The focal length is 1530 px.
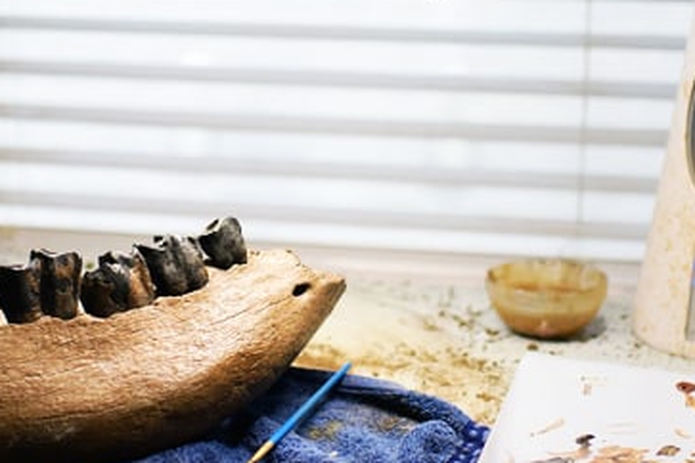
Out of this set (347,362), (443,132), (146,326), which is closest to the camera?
(146,326)

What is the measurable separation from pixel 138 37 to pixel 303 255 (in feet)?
1.03

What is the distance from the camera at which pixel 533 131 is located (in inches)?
66.0

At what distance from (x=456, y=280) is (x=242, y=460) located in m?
0.55

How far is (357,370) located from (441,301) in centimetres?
22

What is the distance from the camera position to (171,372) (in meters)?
1.16

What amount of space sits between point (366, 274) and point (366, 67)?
0.23 m

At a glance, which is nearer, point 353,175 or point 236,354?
point 236,354

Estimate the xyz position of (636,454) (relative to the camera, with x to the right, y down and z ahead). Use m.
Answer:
(0.22, 0.17, 1.18)

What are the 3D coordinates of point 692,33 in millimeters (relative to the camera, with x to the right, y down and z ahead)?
(316, -182, 1409)

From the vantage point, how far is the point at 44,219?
5.91 feet

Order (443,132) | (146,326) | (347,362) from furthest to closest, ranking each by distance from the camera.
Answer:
1. (443,132)
2. (347,362)
3. (146,326)

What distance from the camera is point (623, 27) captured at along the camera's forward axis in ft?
5.41

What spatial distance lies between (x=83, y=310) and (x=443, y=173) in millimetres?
612

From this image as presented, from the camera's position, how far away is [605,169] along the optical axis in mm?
1692

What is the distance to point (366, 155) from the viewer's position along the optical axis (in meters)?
1.73

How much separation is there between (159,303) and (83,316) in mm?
64

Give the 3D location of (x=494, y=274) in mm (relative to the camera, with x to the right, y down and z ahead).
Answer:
(147, 42, 1541)

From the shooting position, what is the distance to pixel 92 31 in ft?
5.69

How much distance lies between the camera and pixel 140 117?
1738mm

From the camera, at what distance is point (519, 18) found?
5.46ft

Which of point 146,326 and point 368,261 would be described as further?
point 368,261

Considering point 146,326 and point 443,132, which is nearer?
point 146,326
